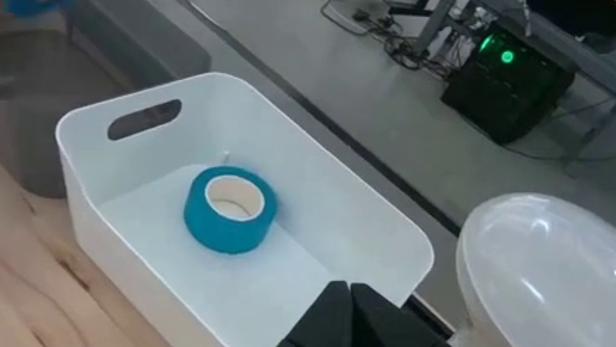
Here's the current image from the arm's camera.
depth to the white bin located at (223, 302):
29.5 cm
width (the blue tape roll located at (232, 235)):
5.9 cm
distance from camera to the blue tape roll located at (232, 235):
30.8 cm
